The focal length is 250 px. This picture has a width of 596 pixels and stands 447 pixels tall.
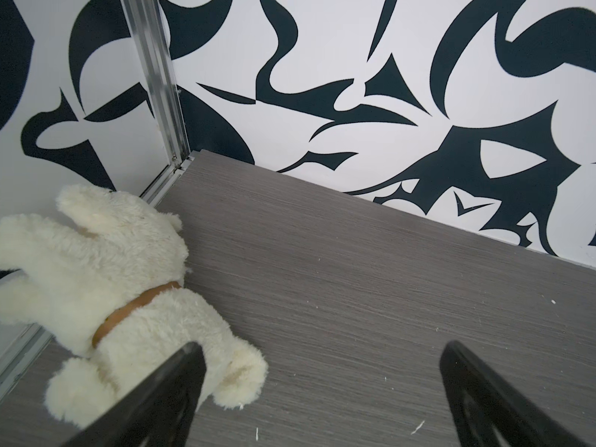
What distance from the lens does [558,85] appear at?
320 millimetres

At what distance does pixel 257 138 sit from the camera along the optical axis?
1.614 ft

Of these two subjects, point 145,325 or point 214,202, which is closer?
point 145,325

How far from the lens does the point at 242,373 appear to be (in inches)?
11.23

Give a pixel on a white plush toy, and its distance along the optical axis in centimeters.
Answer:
(109, 278), 24.2 centimeters

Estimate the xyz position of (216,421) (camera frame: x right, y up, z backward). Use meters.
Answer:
(-0.085, -0.195, -0.277)

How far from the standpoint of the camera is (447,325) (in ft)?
1.22

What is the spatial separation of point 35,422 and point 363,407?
0.33 metres

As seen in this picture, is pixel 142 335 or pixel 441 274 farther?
pixel 441 274

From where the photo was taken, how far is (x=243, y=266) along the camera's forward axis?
0.38 m

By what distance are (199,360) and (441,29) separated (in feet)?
1.41

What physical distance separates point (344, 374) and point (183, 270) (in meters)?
0.24

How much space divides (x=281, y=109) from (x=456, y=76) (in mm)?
279

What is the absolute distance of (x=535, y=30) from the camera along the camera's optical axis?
0.29 meters

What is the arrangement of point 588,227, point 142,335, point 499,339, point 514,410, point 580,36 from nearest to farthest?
1. point 514,410
2. point 142,335
3. point 580,36
4. point 499,339
5. point 588,227

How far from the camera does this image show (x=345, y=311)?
36.4cm

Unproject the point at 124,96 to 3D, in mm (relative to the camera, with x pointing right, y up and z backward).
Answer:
(-261, 182, -396)

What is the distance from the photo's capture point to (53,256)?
233mm
